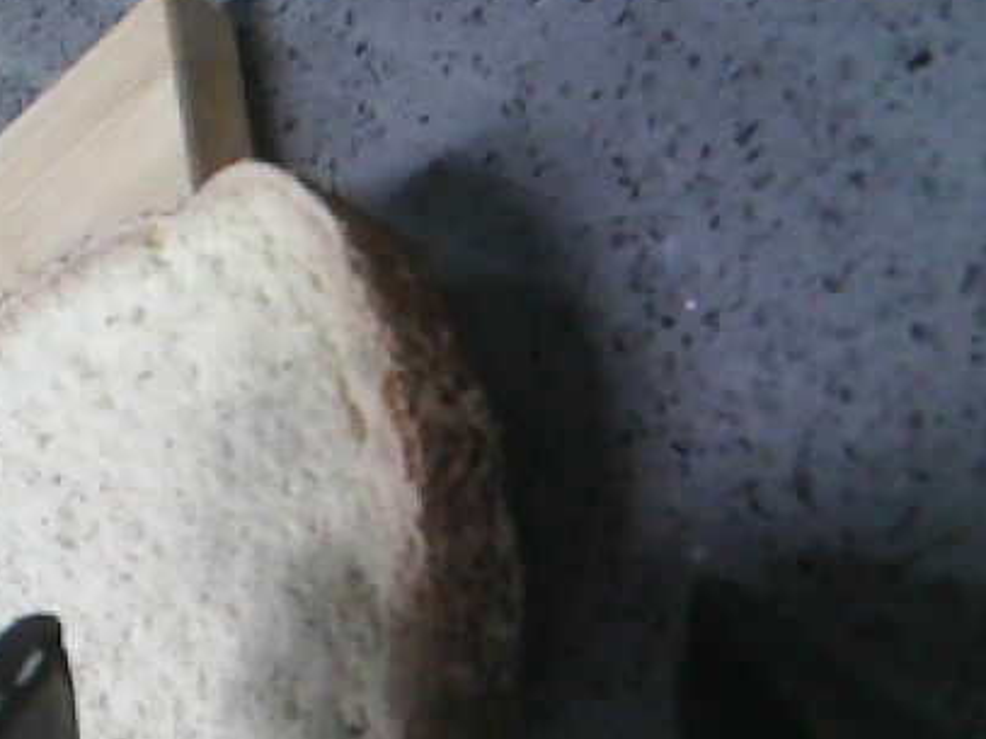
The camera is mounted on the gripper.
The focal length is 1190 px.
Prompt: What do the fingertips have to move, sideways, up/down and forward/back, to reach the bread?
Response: 23 millimeters left / 6 millimeters up / 42 millimeters forward

